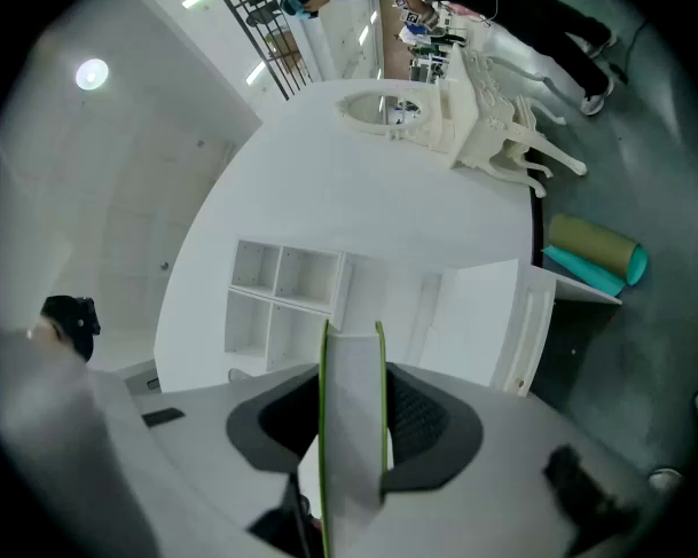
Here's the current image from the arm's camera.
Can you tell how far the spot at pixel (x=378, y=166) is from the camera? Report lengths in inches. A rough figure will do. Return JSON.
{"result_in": 40}
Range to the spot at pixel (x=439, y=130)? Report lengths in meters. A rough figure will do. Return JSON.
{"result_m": 0.82}
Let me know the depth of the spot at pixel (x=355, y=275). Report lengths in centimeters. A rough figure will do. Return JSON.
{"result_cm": 101}
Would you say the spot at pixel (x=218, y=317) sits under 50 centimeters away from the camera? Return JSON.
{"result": false}
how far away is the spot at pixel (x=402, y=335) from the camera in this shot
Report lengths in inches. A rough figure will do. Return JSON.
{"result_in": 37}
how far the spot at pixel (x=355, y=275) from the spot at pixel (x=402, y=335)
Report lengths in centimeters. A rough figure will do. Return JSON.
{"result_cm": 44}
